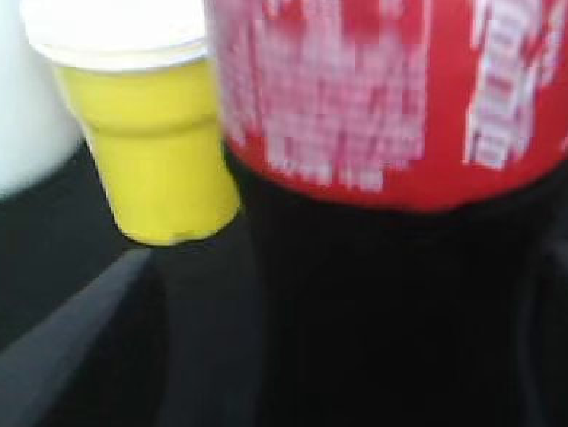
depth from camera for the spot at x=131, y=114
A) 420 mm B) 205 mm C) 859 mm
B)
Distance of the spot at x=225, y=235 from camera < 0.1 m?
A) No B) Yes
A)
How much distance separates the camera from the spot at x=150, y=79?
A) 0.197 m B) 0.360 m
A)
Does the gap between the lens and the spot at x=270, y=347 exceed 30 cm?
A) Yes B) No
B)
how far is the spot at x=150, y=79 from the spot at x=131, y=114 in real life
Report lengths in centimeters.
1.4 cm
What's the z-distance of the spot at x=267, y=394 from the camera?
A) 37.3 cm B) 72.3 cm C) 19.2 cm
C)
